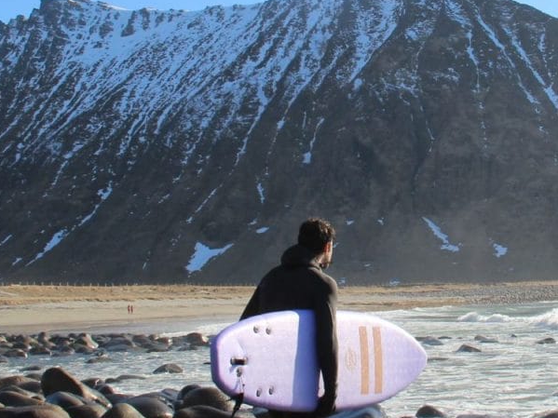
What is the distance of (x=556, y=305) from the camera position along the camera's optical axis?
6473 cm

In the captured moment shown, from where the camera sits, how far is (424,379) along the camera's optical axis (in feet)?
76.6

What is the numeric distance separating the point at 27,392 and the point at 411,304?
177 ft

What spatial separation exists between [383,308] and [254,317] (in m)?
59.2

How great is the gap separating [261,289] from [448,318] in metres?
46.7

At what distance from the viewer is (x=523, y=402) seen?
17929mm

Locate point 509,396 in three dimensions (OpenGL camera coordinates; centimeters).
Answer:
(472, -387, -1905)

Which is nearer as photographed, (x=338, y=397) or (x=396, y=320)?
(x=338, y=397)

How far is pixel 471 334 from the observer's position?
125 ft

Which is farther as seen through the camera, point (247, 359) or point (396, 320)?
point (396, 320)

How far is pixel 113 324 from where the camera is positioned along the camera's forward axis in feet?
169

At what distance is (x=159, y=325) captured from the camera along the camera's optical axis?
5069 cm

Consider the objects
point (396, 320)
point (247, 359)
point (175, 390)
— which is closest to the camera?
point (247, 359)

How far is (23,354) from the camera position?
34.8 meters

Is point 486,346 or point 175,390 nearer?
point 175,390

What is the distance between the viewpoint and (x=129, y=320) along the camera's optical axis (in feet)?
181

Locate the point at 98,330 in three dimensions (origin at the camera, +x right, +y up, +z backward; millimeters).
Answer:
(-8217, -5688, -45996)

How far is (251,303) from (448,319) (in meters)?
45.4

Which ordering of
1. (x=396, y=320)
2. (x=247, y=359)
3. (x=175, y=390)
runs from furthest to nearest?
(x=396, y=320)
(x=175, y=390)
(x=247, y=359)

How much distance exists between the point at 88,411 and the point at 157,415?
988 millimetres

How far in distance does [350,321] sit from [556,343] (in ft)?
92.1

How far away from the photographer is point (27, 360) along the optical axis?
32.6 m

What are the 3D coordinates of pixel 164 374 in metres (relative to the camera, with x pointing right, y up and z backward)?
(-2.96, -4.42, -26.05)
